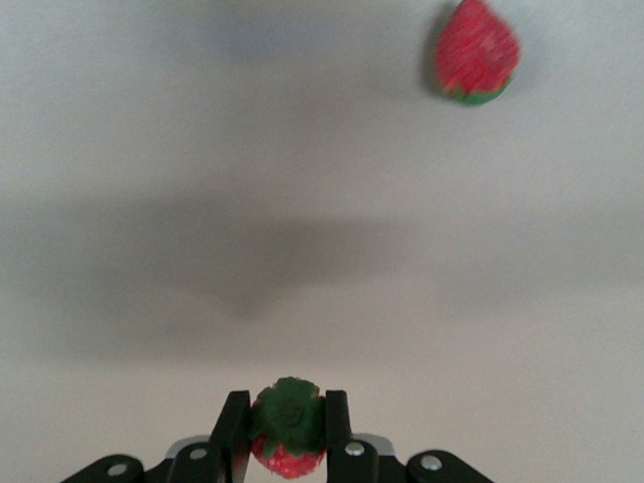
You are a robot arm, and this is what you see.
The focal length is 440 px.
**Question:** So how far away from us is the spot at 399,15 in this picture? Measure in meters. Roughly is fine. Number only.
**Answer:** 0.19

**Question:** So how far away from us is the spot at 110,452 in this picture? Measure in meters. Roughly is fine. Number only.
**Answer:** 0.35

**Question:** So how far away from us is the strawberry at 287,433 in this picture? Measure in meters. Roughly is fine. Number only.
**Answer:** 0.15

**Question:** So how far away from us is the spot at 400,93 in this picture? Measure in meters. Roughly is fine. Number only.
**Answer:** 0.20

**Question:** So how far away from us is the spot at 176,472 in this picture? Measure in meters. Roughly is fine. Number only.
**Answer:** 0.11

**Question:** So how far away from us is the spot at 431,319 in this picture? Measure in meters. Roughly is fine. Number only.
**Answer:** 0.26

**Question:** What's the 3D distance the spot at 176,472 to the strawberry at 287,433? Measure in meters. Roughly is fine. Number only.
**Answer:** 0.05

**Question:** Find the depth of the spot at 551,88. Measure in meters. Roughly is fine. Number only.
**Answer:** 0.19

